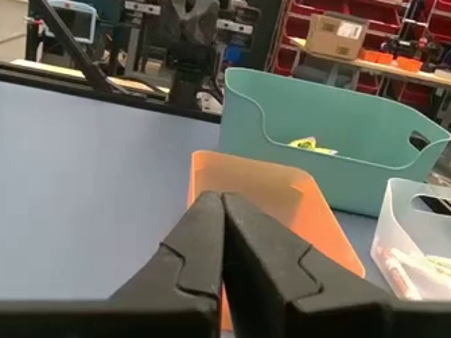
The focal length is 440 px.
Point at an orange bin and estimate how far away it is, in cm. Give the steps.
Location: (276, 186)
Endpoints: (191, 164), (341, 228)
Size in the image = sqrt((341 - 191)^2 + (228 - 164)^2) = 163 px
Actual size ≈ 15.7 cm
Distance from the camera = focal length * actual size / size in the image = 440 * 15.7 / 163 = 42.4 cm
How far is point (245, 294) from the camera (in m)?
0.080
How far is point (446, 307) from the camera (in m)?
0.036
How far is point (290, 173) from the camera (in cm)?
45.6
